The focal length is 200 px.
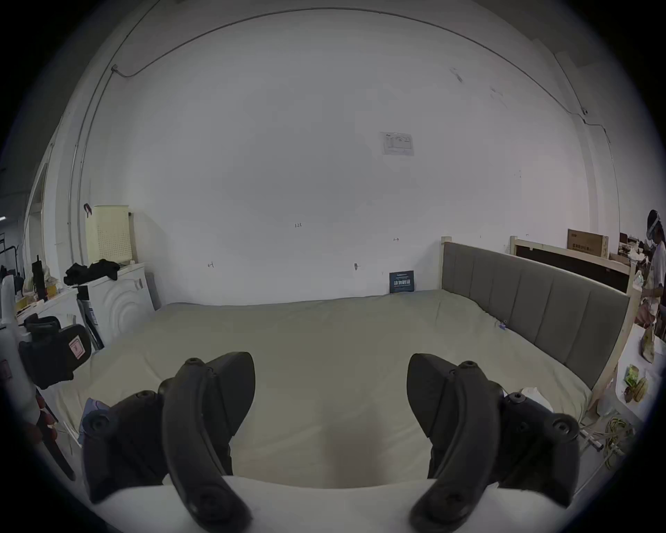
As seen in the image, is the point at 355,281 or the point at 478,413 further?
the point at 355,281

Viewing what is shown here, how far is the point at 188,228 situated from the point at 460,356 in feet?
5.39

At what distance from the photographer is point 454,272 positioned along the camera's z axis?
40.52 inches

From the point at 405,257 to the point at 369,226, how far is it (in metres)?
0.32

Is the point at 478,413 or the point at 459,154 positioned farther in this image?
the point at 459,154

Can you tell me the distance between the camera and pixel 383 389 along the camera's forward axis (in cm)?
47.3

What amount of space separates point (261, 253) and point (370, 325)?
30.82 inches

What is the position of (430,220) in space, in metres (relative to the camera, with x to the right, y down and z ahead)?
(0.647, -0.307, 1.192)

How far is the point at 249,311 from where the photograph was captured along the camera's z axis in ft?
3.48

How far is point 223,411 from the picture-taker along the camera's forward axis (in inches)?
2.45

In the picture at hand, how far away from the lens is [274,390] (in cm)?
48.6

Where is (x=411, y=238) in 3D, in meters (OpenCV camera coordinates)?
(0.509, -0.187, 1.210)

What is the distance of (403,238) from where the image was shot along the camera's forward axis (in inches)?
47.56

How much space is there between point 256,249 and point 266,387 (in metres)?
0.87

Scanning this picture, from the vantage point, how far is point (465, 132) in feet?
3.46

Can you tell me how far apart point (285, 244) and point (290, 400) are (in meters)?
0.90

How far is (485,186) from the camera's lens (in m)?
1.15

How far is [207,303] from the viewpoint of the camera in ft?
4.02

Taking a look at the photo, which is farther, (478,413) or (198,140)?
(198,140)

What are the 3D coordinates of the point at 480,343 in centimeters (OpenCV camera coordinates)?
(53.4, 27.6, 54.9)

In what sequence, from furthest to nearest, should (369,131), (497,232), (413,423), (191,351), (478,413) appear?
(497,232) > (369,131) > (191,351) > (413,423) > (478,413)

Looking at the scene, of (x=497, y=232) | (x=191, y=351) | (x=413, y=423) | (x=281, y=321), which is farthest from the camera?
(x=497, y=232)

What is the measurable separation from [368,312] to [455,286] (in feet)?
1.82
